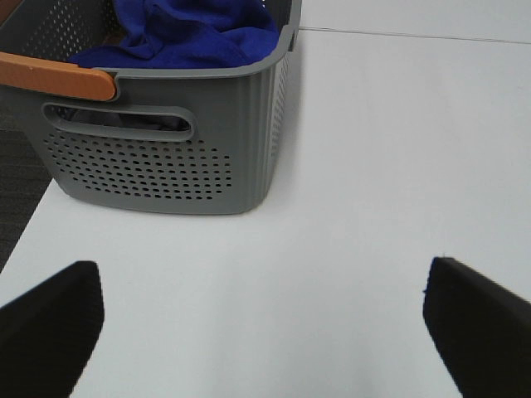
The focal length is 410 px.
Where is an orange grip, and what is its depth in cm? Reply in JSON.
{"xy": [54, 79], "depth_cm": 28.9}
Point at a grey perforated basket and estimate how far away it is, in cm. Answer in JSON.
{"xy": [167, 158], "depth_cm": 35.9}
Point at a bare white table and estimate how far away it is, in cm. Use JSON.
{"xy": [373, 149], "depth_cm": 50.9}
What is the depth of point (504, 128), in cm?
54.0
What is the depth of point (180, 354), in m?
0.347
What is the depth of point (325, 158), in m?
0.497
